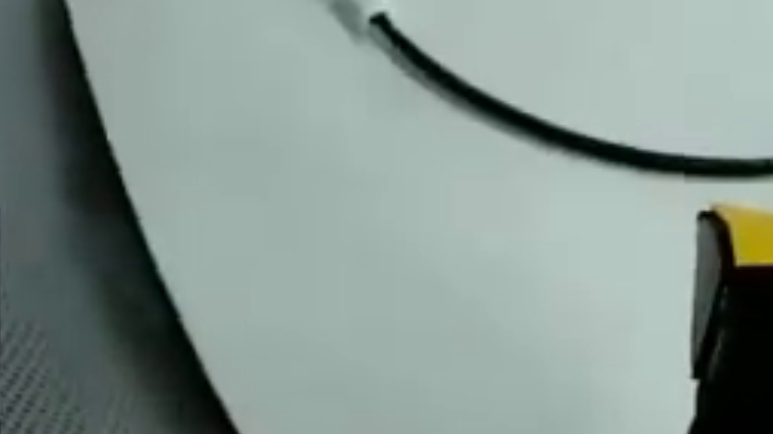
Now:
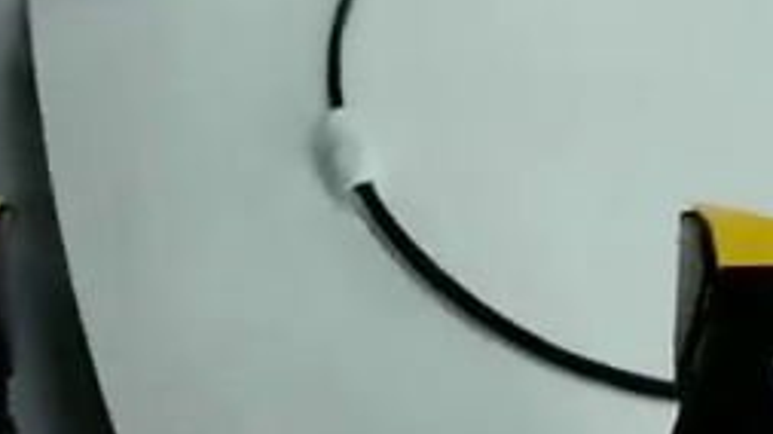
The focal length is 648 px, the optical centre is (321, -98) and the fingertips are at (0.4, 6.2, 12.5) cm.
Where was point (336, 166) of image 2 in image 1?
[349, 3]
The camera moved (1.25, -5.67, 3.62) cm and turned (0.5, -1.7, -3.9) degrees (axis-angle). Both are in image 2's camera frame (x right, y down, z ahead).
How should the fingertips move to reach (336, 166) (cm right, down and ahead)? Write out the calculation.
Match in image 1: (349, 3)
Lens distortion: too large to triangulate
Depth by eye ≈ 24.2 cm
Right of the camera ≈ 0.6 cm
Down from the camera ≈ 10.5 cm
From the fingertips = (right, down, depth) − fingertips = (0.6, 10.5, 24.2) − (0.4, 6.2, 12.5) = (0.2, 4.3, 11.7) cm
Would closing now pinch that exact spot? no
